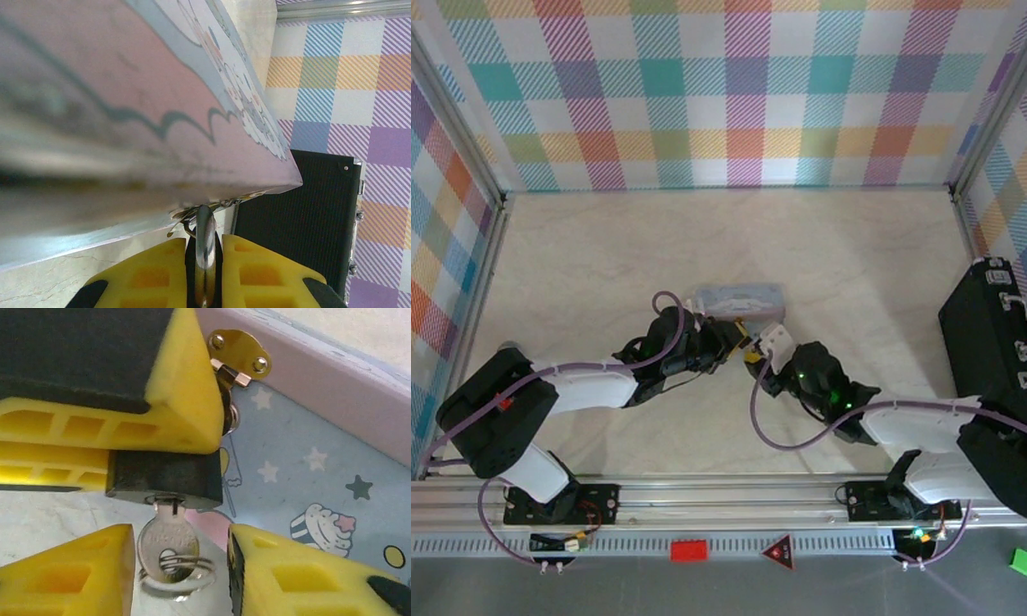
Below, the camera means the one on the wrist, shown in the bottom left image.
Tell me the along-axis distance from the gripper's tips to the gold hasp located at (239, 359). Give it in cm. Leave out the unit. 4.0
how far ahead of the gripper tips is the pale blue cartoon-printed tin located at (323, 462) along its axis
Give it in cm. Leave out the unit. 1.6
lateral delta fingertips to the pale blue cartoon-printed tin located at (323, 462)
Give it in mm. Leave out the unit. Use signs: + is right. 41
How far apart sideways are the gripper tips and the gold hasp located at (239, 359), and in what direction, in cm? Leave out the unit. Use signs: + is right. 1.9
